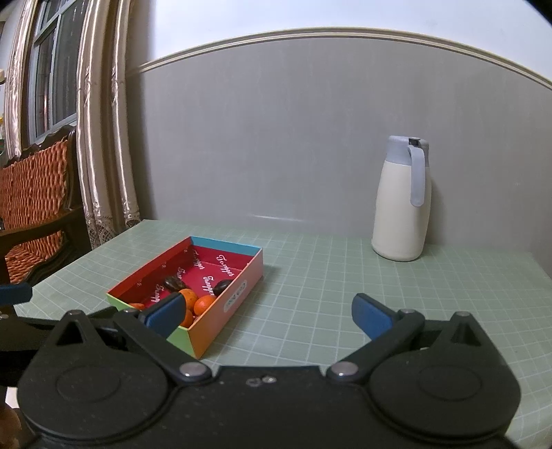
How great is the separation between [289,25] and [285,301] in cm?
70.8

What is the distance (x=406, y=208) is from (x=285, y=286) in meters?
0.299

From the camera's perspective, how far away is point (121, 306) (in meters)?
0.325

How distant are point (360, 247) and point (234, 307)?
0.365 meters

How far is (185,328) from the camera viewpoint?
0.945 ft

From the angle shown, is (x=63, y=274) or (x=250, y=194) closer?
(x=63, y=274)

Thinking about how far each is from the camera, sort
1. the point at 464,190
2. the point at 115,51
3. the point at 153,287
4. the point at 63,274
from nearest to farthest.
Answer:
the point at 153,287 → the point at 63,274 → the point at 464,190 → the point at 115,51

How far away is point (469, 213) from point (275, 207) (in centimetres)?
56.9

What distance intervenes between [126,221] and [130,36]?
0.759 meters

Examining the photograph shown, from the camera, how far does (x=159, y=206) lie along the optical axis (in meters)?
0.878

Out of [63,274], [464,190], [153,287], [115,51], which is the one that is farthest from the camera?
[115,51]

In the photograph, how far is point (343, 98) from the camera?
573 mm

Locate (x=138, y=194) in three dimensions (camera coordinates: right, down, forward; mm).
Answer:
(-504, -157, 891)

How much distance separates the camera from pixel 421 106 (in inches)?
20.12

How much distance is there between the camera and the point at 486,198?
521 millimetres

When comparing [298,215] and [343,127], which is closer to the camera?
[343,127]

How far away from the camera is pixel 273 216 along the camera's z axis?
75.1 centimetres

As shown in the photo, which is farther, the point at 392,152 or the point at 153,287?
the point at 392,152

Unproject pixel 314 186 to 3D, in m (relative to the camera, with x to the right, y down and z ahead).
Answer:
(0.121, -0.132, 0.682)

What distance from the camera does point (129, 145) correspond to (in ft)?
2.691

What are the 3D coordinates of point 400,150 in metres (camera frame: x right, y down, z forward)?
(0.271, -0.176, 0.467)

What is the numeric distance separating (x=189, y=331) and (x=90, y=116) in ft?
2.641

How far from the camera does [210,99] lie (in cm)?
68.1
